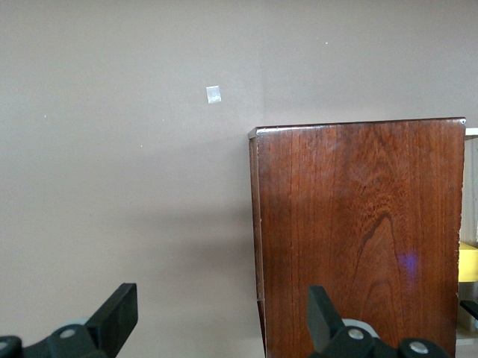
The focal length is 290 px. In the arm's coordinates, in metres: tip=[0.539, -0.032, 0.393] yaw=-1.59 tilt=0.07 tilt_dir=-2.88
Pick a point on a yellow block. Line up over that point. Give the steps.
Yellow block: pixel (467, 262)
Spot straight below the gripper: (232, 183)
Gap right in the picture ≈ 0.342 m
Gap up in the picture ≈ -0.100 m
Picture right, in the arm's axes = (cos(yaw), sin(yaw)) = (cos(-1.59), sin(-1.59)) = (-0.019, -1.000)
Picture up, in the arm's axes = (-sin(yaw), cos(yaw)) = (1.000, -0.019)
Move = gap right × picture right + gap up × picture up = 0.342 × (-0.019, -1.000) + (-0.100) × (1.000, -0.019) = (-0.106, -0.340) m
Target = tip + move = (0.539, -0.032) + (-0.106, -0.340) = (0.433, -0.372) m
Distance to move = √((-0.106)² + (-0.340)²) = 0.356 m
Lined up before moving (within 0.02 m)? 0.356 ≥ 0.02, so no
